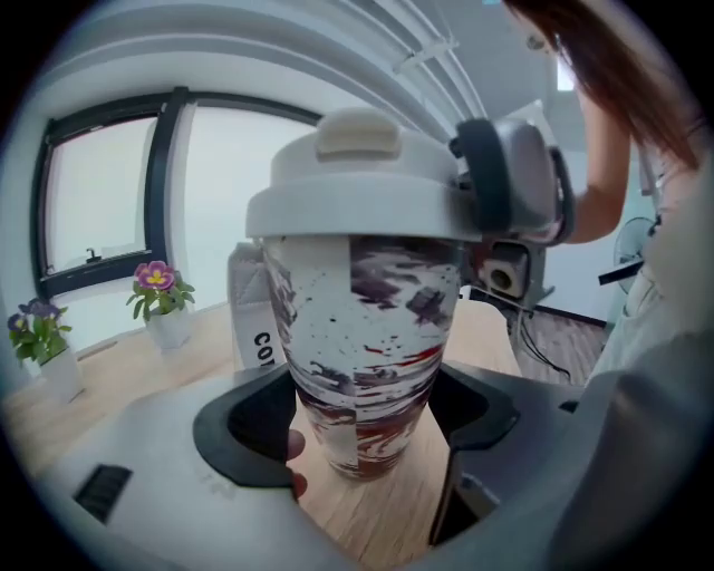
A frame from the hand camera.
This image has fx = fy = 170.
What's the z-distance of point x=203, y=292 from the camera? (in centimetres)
~70.0 cm

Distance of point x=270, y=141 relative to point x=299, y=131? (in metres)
~0.211 m

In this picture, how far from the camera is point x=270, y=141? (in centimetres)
~73.1 cm

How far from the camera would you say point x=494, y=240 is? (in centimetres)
~11.2 cm

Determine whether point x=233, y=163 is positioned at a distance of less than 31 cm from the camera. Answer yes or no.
no

